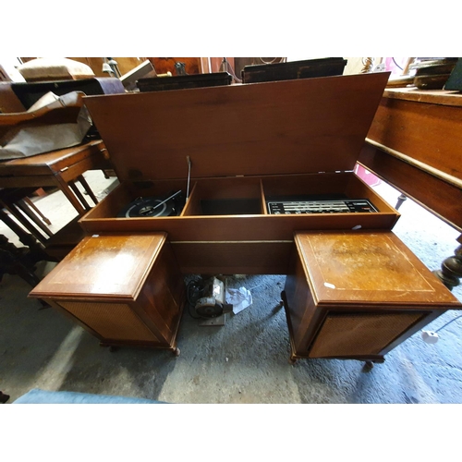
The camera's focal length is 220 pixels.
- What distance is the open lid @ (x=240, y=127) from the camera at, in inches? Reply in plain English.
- In this image, the depth of the open lid @ (x=240, y=127) is roughly 34.2in.
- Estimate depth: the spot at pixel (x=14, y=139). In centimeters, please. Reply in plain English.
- Measured from the camera, the spot at pixel (x=14, y=139) is 88.6cm away.
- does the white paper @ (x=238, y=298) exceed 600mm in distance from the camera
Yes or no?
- yes
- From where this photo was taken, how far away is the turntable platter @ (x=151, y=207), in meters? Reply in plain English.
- The turntable platter @ (x=151, y=207) lies at roughly 0.939m from the camera.
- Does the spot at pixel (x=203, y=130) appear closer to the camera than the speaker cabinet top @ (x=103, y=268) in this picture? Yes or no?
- no
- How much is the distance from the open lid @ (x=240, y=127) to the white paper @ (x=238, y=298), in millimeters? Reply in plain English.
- The segment joining the open lid @ (x=240, y=127) and the white paper @ (x=238, y=298) has a length of 761mm.
